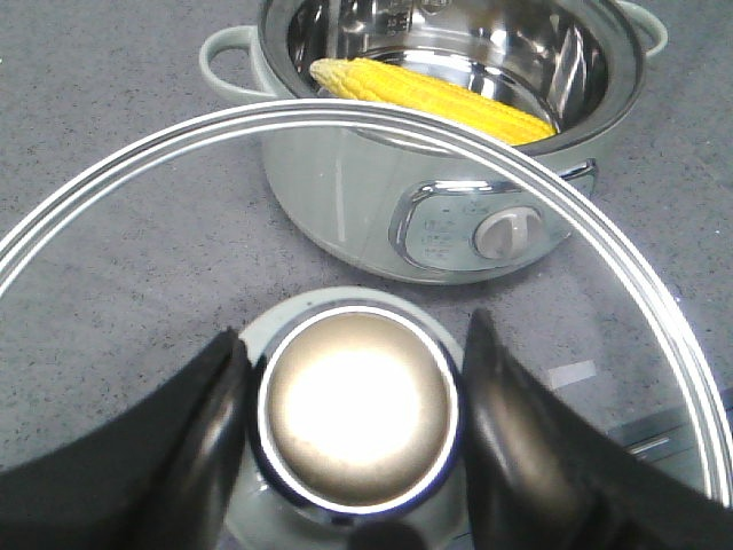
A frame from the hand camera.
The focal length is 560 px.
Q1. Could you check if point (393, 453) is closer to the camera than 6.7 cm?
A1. No.

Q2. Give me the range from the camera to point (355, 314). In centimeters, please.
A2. 11.5 cm.

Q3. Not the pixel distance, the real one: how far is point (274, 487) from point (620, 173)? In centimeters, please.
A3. 44.8 cm.

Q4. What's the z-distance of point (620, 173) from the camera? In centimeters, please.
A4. 47.3 cm.

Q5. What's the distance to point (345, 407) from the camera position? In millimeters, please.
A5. 107 mm.

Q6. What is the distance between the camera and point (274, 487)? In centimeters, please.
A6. 10.3 cm.

